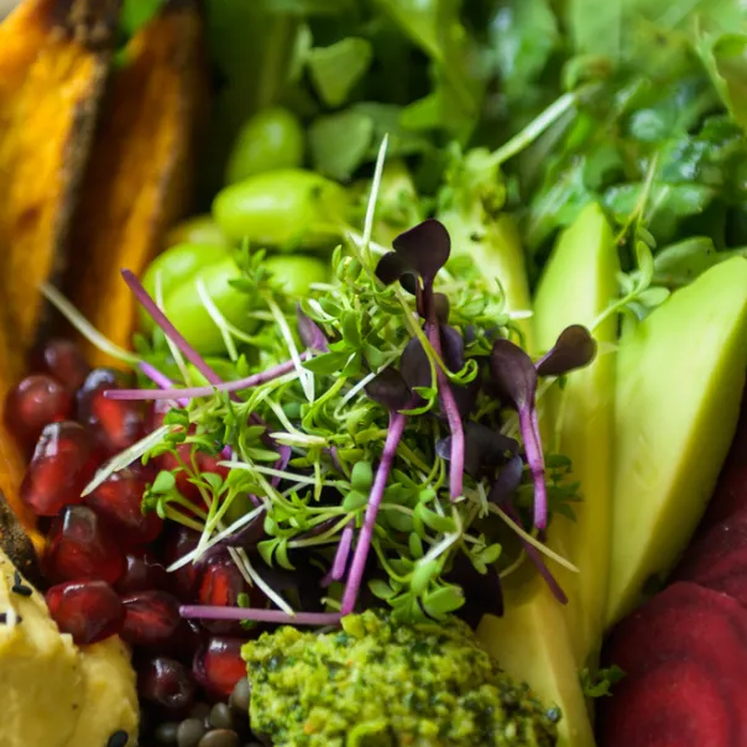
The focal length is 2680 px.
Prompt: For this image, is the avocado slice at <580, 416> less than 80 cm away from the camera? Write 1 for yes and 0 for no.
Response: 1

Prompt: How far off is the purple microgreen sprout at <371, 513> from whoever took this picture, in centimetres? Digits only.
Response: 33.7

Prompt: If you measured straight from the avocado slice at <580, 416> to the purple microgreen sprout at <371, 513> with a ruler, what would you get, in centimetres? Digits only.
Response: 3.6

